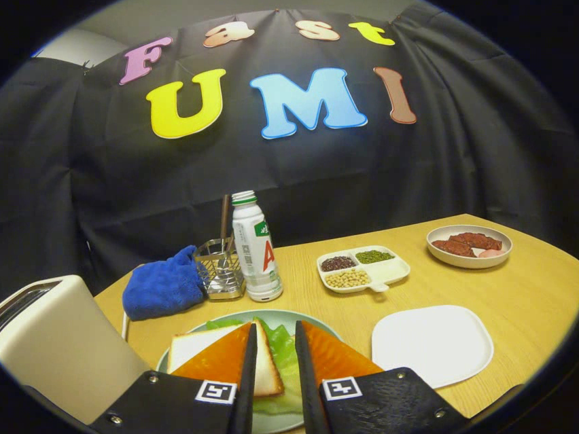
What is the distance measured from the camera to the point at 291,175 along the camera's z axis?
675mm

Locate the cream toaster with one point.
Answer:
(58,336)

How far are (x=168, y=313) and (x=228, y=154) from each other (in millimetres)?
542

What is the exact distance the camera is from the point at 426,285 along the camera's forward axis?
0.974 feet

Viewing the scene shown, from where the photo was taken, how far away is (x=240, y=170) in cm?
66.7

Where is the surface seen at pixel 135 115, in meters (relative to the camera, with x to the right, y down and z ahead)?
(-0.566, -0.463, 0.608)

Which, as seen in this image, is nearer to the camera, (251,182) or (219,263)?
(219,263)

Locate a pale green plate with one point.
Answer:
[310,320]

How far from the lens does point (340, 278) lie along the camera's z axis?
1.212ft

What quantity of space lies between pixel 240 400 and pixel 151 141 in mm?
837

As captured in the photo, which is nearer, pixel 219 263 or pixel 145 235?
pixel 219 263

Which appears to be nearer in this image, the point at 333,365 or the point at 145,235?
the point at 333,365

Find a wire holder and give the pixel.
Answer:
(221, 272)

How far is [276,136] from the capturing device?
2.147 feet

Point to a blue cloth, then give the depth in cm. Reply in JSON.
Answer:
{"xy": [163, 282], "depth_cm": 35.3}

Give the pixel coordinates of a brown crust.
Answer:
(268, 373)

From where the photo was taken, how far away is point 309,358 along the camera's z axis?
0.085 metres

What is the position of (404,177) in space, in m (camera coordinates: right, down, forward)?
(0.396, -0.162, 0.685)

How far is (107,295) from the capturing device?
1.321 ft

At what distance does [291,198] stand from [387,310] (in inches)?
19.32

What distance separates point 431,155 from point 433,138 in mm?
80

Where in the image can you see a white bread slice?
(191, 347)

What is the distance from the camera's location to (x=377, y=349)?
184 millimetres
